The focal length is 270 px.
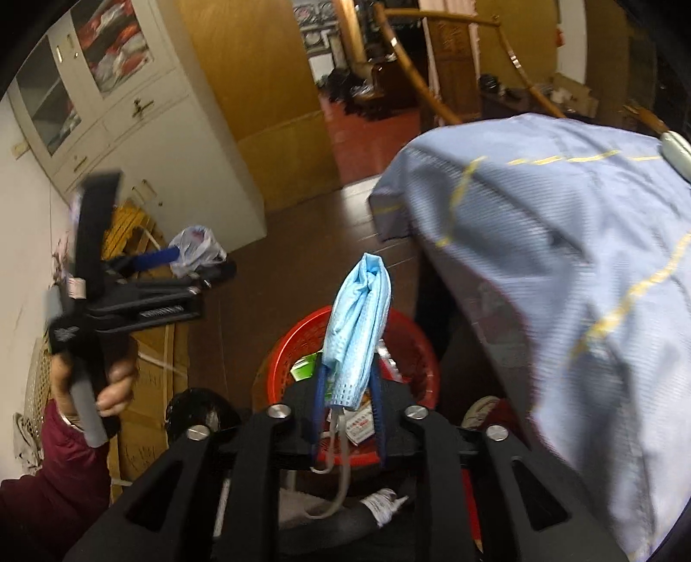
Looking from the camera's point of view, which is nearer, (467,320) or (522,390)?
(522,390)

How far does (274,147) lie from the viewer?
1.309 metres

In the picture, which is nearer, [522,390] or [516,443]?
[516,443]

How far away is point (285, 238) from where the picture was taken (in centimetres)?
133.8

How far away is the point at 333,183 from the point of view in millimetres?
1607

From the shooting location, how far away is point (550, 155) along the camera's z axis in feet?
0.582

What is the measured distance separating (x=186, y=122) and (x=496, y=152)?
110.2cm

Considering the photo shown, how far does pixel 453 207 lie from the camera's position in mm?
179

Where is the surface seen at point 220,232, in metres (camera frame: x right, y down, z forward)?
(-0.644, -0.316, 1.220)

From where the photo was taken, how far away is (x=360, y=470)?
0.390 metres

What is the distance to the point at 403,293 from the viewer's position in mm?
1023

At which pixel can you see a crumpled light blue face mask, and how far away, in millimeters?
[361, 333], 104 millimeters

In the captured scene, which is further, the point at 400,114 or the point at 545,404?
the point at 400,114

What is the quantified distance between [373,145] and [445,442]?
2365 mm

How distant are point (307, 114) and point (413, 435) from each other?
1570mm

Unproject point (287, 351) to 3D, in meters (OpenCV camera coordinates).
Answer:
(-0.079, 0.075, 0.341)

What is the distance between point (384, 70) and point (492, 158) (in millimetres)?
3237

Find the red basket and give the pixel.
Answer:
(410, 346)

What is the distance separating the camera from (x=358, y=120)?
248.3cm
